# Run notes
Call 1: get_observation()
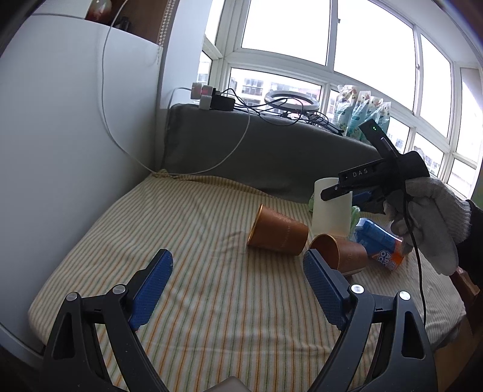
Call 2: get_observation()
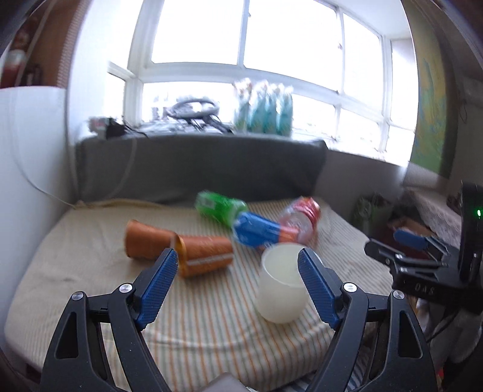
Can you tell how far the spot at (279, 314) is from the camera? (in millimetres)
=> 201 mm
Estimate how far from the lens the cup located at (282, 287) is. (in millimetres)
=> 178 mm
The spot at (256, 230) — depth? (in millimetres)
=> 338 mm
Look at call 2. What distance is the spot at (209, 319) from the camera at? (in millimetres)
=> 213 mm
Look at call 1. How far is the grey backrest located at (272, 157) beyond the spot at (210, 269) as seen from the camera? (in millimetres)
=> 239 mm
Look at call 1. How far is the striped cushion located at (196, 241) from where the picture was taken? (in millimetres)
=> 287 mm
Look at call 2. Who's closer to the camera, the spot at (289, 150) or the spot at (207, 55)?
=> the spot at (289, 150)
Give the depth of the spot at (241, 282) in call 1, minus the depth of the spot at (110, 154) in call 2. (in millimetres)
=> -211 mm
